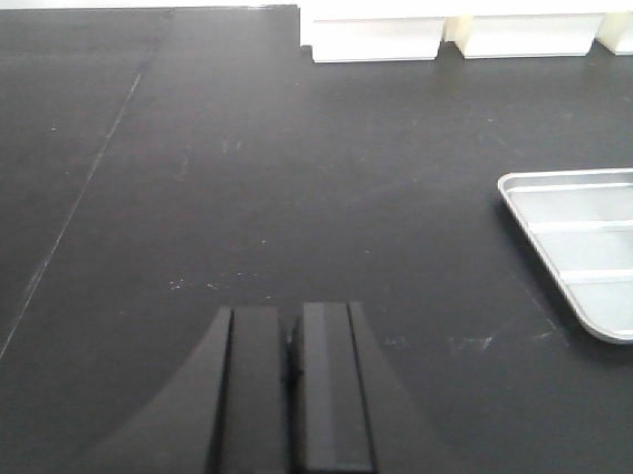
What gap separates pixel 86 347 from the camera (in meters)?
0.285

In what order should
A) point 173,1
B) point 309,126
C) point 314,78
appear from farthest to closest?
point 173,1 > point 314,78 > point 309,126

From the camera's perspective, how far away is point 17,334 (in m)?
0.291

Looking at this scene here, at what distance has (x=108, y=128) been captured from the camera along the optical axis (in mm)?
459

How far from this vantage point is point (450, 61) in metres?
0.572

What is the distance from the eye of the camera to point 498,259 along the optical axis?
34.1 centimetres

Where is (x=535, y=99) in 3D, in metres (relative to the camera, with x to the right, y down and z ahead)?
(0.197, -0.124, 0.504)

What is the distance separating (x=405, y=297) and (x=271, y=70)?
1.067 ft

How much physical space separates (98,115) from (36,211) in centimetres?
13.9

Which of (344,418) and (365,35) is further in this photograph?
(365,35)

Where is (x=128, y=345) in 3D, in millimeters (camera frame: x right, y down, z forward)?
(-97, 56, 286)

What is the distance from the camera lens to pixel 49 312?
11.90 inches

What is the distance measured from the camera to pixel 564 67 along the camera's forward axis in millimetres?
559

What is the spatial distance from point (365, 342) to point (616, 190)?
356mm

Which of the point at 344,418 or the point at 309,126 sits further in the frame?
the point at 309,126

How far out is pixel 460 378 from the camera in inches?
10.89

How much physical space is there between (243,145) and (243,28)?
274 millimetres

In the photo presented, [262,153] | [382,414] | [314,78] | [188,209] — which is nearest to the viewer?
[382,414]

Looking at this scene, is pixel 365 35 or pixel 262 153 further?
pixel 365 35

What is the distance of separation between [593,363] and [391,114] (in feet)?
0.882

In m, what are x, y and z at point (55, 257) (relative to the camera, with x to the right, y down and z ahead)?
(-0.161, 0.012, 0.337)

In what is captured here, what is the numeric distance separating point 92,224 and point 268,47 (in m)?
0.329

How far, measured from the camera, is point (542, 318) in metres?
0.306
